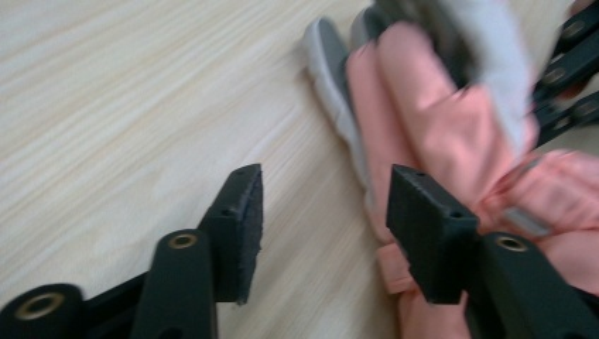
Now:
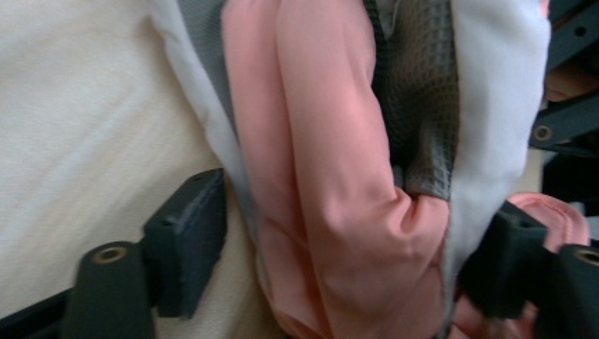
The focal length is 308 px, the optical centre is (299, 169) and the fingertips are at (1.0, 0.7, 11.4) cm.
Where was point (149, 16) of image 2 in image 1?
[306, 66]
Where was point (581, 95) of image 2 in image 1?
out of view
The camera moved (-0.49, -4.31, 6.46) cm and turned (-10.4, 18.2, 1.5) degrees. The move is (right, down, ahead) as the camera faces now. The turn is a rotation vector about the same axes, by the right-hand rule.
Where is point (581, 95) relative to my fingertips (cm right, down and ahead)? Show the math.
Match in image 1: out of view, so can't triangulate
Estimated depth ≈ 14.3 cm
Right of the camera = (x − centre x) × depth ÷ focal length = (581 − 299) × 14.3 ÷ 308 = 13.1 cm
Down from the camera = (y − centre y) × depth ÷ focal length = (95 − 169) × 14.3 ÷ 308 = -3.4 cm
Offset = (right, down, depth) − fingertips = (13.1, -3.4, 14.3) − (1.0, 0.7, 11.4) = (12.1, -4.1, 2.9) cm
Between the fingers? no
